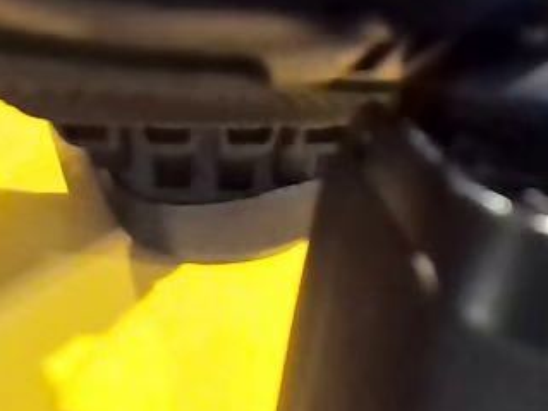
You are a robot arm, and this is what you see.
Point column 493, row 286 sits 1.8 inches from the camera.
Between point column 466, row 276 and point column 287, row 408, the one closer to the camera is point column 466, row 276.
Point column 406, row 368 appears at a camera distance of 1.9 inches.
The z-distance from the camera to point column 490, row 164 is 2.1 inches.
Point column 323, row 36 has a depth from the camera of 2.2 inches.
